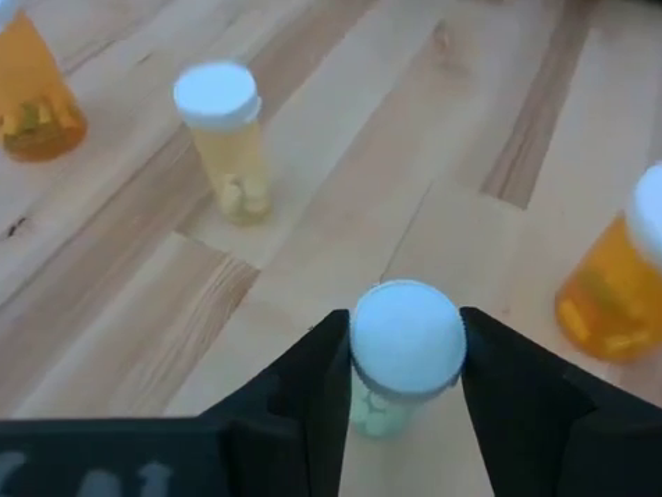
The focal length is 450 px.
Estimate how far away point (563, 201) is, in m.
0.209
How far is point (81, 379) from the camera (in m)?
0.157
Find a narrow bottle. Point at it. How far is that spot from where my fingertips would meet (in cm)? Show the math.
Where the fingertips would meet: at (403, 330), depth ~ 11.0 cm
Narrow bottle: at (216, 92), depth ~ 14.5 cm
Forward = object depth - fingertip depth = 14.5 - 11.0 = 3.5 cm
Right of the fingertips ~ -5.7 cm
Down from the fingertips ~ -7.0 cm
Distance = sqrt(forward**2 + right**2 + down**2) = sqrt(3.5**2 + (-5.7)**2 + (-7.0)**2) = 9.7 cm
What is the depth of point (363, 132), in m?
0.227
